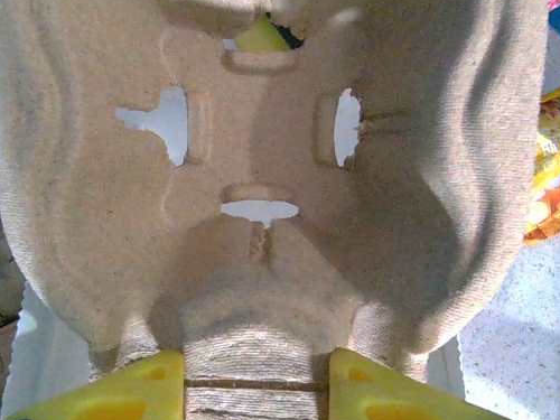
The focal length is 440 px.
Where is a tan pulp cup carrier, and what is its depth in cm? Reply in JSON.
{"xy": [261, 118], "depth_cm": 11.9}
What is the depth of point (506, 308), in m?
0.391
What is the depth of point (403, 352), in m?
0.089
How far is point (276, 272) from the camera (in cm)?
9.5
